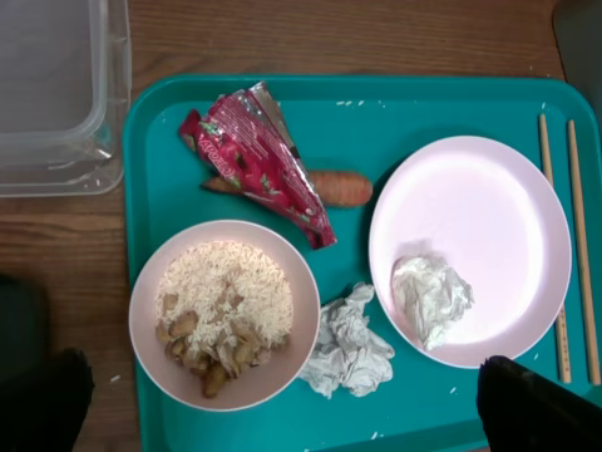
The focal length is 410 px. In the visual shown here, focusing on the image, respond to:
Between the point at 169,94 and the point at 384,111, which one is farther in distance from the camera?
the point at 384,111

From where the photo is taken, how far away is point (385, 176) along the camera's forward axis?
33.9 cm

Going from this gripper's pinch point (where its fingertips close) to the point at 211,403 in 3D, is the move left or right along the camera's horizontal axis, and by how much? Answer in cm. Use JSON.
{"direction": "left", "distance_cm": 5.2}

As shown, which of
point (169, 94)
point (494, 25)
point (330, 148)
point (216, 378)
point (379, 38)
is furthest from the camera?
point (494, 25)

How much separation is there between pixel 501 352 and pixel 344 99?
0.793 ft

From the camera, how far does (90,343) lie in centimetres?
27.7

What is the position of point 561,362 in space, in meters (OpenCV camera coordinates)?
(0.228, 0.119, 0.362)

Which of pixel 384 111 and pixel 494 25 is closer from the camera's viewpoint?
pixel 384 111

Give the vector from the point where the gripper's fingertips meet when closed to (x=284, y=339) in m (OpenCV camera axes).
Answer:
(-0.008, 0.046, 0.193)

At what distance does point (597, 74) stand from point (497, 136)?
0.107 m

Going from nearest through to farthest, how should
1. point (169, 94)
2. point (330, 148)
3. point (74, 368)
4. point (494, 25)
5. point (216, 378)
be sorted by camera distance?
1. point (74, 368)
2. point (216, 378)
3. point (169, 94)
4. point (330, 148)
5. point (494, 25)

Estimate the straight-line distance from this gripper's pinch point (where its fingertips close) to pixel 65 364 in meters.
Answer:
0.047

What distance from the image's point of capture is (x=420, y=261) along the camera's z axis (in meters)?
0.325

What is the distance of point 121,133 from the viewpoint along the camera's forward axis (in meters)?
0.284

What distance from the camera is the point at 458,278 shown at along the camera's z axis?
31.1cm

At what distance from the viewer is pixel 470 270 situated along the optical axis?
13.67 inches

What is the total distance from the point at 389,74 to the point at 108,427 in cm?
34.8

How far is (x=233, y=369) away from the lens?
0.900 feet

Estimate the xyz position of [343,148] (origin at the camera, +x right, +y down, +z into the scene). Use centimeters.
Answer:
(3.4, -6.2, 33.1)

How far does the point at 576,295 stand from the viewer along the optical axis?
37.7cm

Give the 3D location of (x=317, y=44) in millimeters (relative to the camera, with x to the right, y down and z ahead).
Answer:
(14, -149, 335)

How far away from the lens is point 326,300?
318 mm

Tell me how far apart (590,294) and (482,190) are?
5.61 inches

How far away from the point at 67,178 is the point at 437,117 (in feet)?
0.974

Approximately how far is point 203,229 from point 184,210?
0.046 metres

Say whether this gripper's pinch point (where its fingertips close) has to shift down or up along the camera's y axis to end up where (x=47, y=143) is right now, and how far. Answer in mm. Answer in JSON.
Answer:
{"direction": "up", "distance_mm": 73}

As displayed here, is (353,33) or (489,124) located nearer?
(353,33)
